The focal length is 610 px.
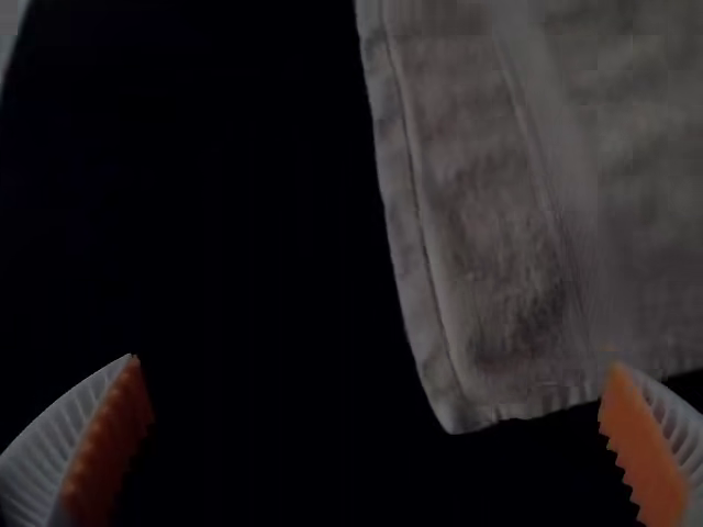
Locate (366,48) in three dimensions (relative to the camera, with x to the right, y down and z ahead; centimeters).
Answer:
(-0.6, -10.9, 27.6)

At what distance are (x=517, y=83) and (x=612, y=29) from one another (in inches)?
2.78

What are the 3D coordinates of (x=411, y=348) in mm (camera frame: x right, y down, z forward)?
(12, 28, 231)

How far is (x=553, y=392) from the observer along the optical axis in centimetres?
21.9

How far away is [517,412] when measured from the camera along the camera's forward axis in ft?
0.72

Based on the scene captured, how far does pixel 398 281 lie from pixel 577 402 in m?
0.09

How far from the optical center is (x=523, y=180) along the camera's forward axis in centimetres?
24.7

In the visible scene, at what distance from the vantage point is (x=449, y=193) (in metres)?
0.25

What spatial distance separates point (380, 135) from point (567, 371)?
0.13 metres

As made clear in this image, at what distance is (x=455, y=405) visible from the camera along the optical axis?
22.1 cm

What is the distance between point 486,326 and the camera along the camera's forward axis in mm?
228

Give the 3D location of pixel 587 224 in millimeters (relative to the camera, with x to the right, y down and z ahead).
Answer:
(87, -21, 239)

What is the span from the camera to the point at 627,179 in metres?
0.24

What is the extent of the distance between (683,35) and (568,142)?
4.40 inches

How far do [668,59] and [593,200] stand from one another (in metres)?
0.10

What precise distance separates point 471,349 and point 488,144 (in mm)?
90

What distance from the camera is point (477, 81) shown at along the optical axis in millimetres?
264

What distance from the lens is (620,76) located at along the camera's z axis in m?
0.26
